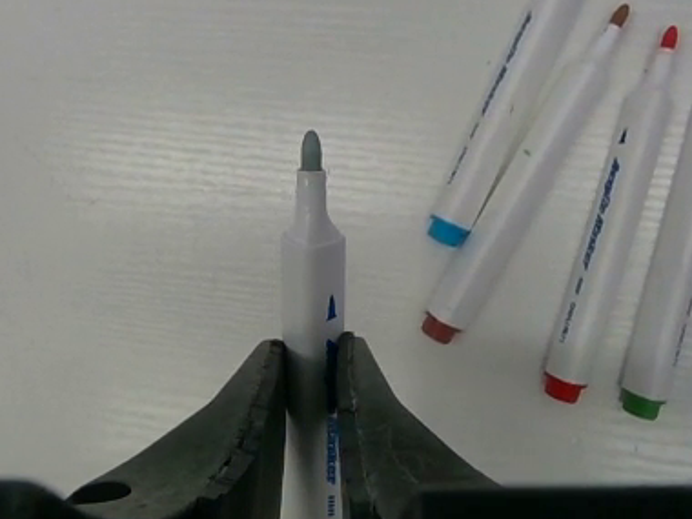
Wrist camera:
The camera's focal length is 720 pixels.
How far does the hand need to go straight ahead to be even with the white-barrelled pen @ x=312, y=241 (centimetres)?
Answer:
0.8 cm along the approach axis.
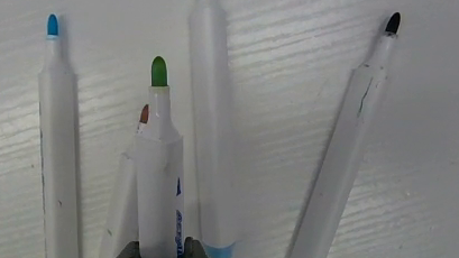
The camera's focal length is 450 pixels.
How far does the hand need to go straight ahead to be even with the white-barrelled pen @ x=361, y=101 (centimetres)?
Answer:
4.9 cm along the approach axis.
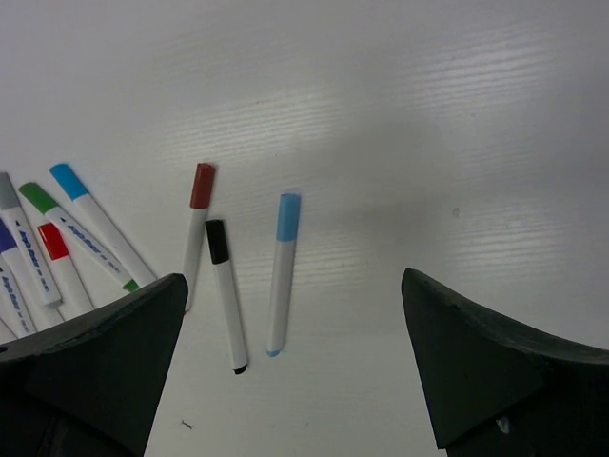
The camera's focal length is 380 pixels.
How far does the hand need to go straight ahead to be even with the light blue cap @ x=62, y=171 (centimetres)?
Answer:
14.1 cm along the approach axis.
